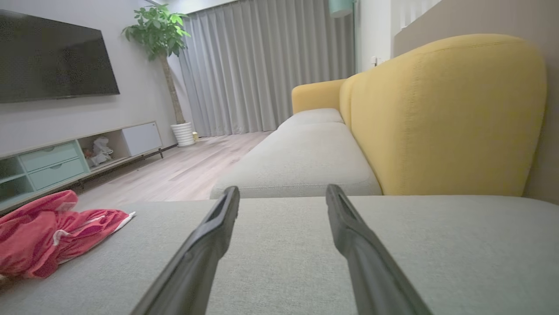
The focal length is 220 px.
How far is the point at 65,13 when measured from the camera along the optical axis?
80.33 inches

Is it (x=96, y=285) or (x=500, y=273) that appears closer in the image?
(x=500, y=273)

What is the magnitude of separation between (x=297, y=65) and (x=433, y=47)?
3418 mm

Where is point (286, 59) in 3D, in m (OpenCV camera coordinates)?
(0.107, -1.901, 3.534)

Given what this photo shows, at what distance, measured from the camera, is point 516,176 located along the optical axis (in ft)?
1.555

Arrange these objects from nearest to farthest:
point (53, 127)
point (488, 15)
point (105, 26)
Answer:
point (488, 15) < point (53, 127) < point (105, 26)

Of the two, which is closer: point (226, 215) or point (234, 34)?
point (226, 215)

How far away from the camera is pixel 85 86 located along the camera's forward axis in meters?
2.193

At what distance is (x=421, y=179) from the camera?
0.525 m

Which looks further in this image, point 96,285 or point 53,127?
point 53,127

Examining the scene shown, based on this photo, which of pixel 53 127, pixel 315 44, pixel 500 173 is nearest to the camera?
pixel 500 173

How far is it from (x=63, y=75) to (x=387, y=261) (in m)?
3.034

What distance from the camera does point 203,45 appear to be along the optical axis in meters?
3.723

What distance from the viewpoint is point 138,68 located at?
2954mm

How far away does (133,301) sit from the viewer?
10.29 inches

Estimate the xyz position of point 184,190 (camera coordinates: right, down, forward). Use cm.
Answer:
(-74.3, 12.2, 167.2)

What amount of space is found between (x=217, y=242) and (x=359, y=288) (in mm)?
52

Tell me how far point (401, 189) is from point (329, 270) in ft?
1.320

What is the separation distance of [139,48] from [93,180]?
1.951 m

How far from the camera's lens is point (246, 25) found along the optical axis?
136.62 inches

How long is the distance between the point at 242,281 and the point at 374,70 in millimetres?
989

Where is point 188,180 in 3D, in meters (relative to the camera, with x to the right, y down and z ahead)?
(-0.807, 0.053, 1.887)

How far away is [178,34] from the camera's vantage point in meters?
3.116
